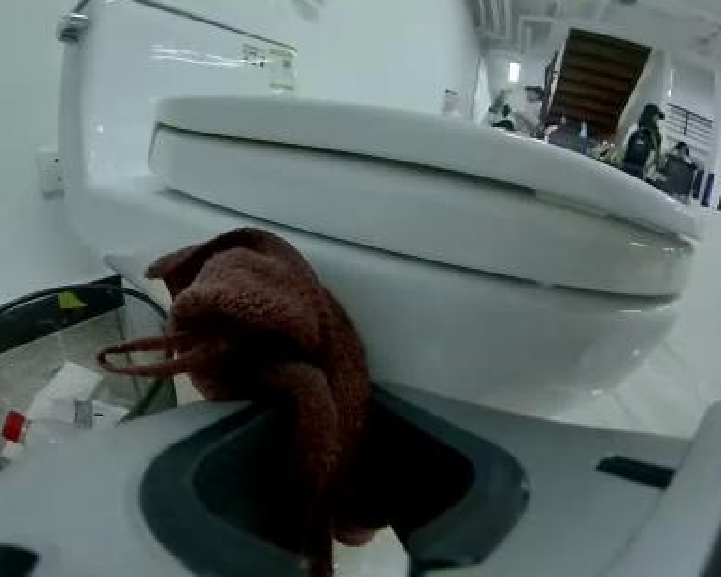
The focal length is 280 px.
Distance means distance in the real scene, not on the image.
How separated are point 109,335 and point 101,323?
0.052 metres

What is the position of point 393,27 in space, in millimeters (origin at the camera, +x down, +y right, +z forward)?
(-1459, 231, 1191)

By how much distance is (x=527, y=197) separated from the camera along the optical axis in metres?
0.098

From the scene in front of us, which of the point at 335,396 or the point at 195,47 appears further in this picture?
the point at 195,47

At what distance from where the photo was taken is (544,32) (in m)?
2.701

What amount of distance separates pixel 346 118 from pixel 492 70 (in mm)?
5654

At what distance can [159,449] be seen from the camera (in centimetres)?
5.8

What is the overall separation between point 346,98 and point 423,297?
133.3 centimetres

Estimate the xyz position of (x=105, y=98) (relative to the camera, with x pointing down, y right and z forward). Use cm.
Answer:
(-19.3, -26.6, 18.2)

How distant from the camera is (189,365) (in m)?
0.084

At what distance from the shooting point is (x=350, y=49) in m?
0.982

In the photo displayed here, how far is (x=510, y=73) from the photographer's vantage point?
3731 millimetres

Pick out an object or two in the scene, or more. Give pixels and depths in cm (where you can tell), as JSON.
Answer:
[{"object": "toilet bowl", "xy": [475, 331]}, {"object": "dark red cloth", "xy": [282, 348], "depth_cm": 9.2}]

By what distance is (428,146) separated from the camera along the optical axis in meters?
0.094

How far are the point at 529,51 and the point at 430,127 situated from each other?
579.0cm

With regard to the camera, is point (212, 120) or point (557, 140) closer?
point (212, 120)

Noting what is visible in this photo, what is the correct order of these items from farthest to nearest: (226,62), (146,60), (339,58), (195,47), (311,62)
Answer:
(339,58) → (311,62) → (226,62) → (195,47) → (146,60)

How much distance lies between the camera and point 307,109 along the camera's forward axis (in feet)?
0.319
